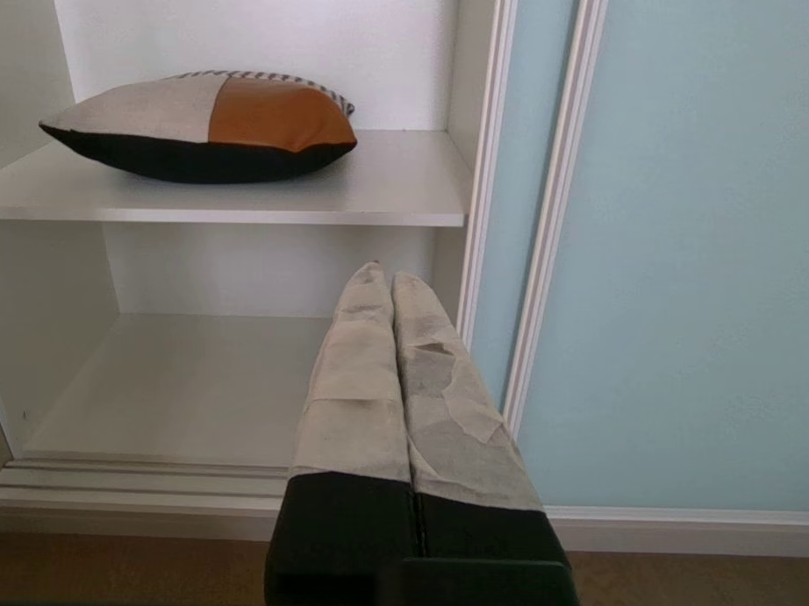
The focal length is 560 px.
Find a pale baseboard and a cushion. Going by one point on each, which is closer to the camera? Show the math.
Pale baseboard: at (602, 529), depth ~ 90.0 cm
Cushion: at (216, 125), depth ~ 72.7 cm
Compare the depths: 72.7 < 90.0
Closer: cushion
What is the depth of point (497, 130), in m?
0.599
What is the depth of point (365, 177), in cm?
82.6
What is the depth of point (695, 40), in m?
0.560
